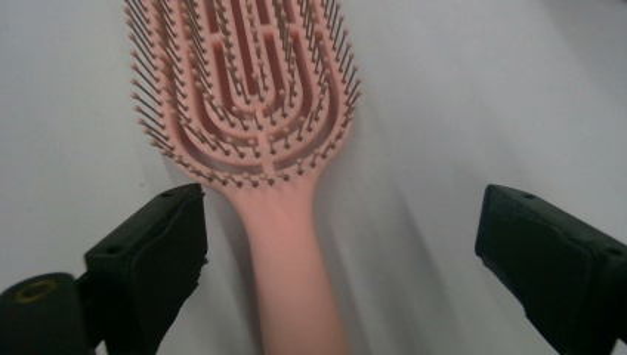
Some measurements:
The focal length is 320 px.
Roughly how far is the handle seen at (292, 272) from the point at (487, 53) in the actual scene? Tell me briefly. Somewhere around 12.1 cm.
How far is the handle seen at (292, 272) from me, looking through this camera? Tell me briefly. I'd say 9.2 cm.
the depth at the point at (584, 40)? Tell me briefly. It's roughly 14.0 cm from the lens.
Quick sanity check: the point at (420, 201) more than 20 cm out from the camera? Answer yes or no. No
